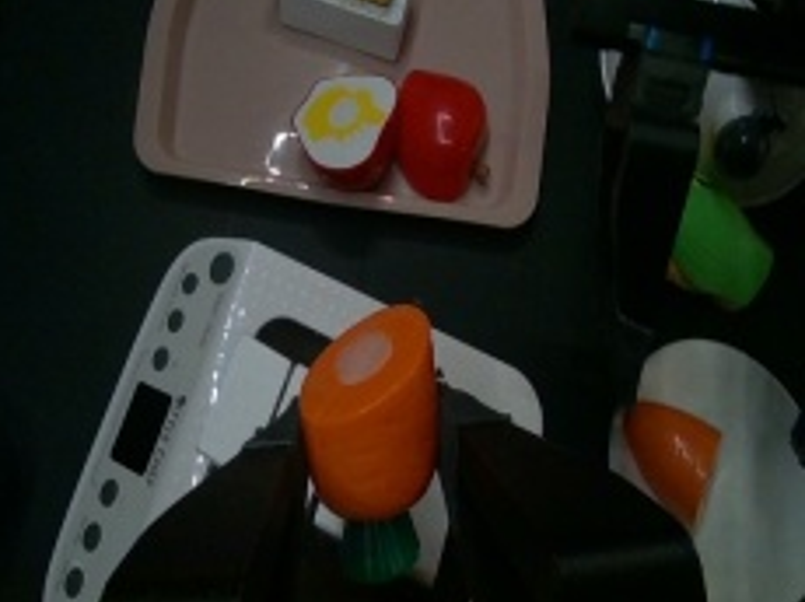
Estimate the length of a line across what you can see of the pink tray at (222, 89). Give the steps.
Physical size ~ 22.9 cm
Opposite edges: (147, 32), (546, 85)
Size in pixels = sqrt((546 - 147)**2 + (85 - 32)**2) = 403 px
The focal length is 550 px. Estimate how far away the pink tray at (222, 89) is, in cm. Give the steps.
Distance = focal length * physical size / size in pixels = 550 * 22.9 / 403 = 31.3 cm
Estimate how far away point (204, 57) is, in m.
0.323
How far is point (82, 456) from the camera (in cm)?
25.3
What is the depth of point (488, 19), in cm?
33.4
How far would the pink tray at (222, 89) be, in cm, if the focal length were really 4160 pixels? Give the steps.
Distance = focal length * physical size / size in pixels = 4160 * 22.9 / 403 = 236.4 cm
